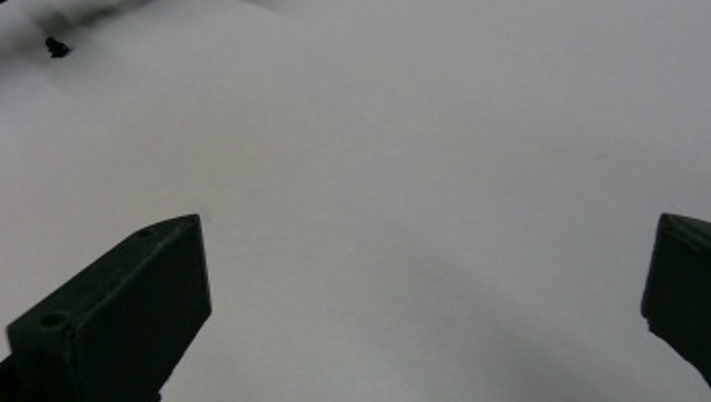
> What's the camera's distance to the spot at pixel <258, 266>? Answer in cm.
20 cm
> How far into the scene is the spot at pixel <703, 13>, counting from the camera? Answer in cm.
23 cm
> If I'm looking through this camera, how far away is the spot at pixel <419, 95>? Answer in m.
0.24 m
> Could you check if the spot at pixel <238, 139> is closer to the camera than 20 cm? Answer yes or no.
No
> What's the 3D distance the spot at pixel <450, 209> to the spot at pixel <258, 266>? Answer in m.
0.09 m
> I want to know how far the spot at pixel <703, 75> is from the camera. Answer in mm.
203 mm
